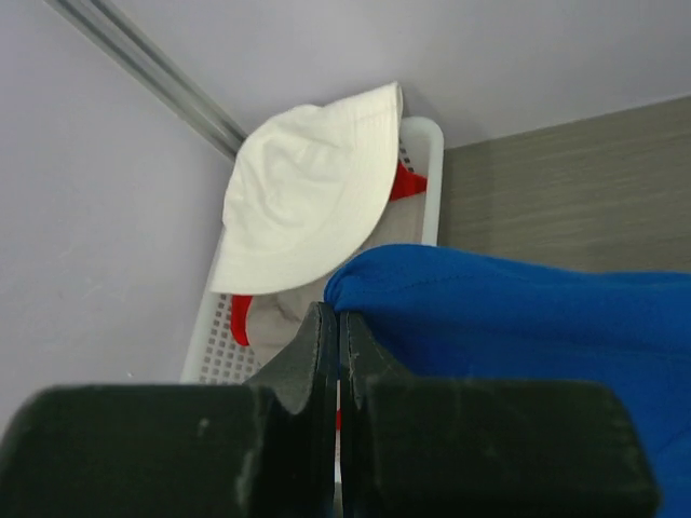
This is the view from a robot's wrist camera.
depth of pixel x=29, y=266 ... 34 cm
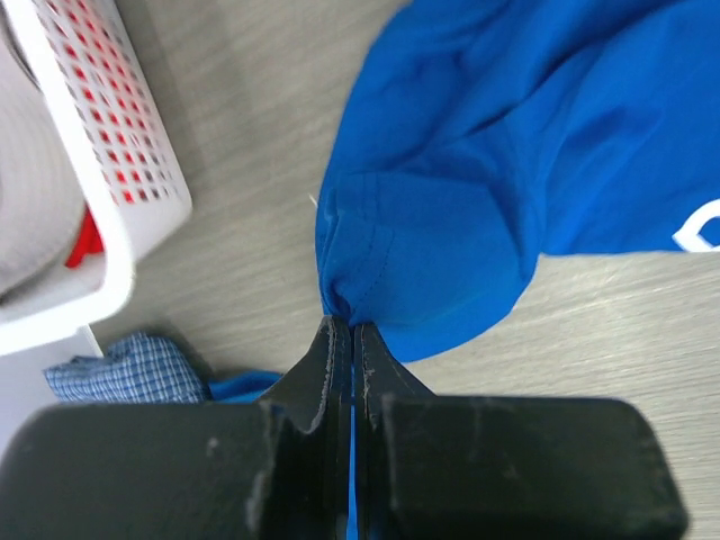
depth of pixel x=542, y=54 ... 20 cm
